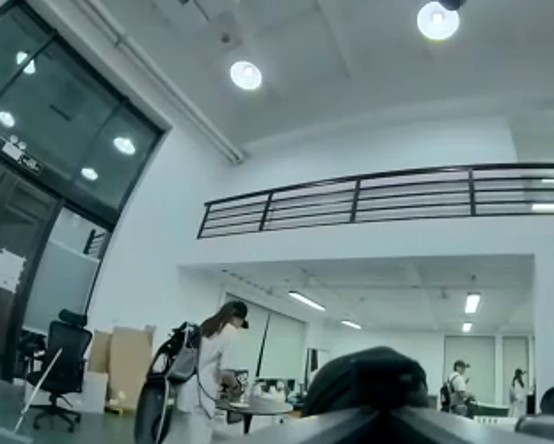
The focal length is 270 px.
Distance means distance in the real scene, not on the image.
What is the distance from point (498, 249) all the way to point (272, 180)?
141.16 inches

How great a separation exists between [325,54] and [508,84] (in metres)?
2.78

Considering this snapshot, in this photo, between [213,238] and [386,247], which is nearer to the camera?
[386,247]

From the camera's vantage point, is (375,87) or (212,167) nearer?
(375,87)

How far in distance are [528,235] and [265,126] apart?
15.099 ft

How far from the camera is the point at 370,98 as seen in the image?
4.05 m

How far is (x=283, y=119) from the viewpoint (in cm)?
497.0

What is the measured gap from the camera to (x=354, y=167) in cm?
384.3

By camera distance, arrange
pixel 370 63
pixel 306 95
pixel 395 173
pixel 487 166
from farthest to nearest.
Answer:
pixel 306 95
pixel 370 63
pixel 395 173
pixel 487 166

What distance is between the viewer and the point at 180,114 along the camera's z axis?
4892 millimetres

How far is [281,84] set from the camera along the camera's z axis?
15.369 ft

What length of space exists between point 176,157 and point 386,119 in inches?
136.60

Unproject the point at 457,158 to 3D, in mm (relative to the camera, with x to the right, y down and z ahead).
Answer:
(2235, -937, 2971)

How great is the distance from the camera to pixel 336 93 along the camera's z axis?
4.47 m

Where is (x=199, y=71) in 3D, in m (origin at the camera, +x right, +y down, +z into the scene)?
(-1.424, -2.530, 4.700)

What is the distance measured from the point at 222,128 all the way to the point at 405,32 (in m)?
3.48

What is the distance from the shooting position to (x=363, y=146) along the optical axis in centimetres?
399.7

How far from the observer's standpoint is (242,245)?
4.01 meters

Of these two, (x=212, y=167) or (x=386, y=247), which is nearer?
(x=386, y=247)

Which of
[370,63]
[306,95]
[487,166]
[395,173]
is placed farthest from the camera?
[306,95]

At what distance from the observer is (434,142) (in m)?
3.32

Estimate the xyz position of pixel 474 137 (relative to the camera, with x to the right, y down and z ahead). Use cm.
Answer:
(255.8, -131.4, 300.1)

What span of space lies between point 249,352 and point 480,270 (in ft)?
16.07
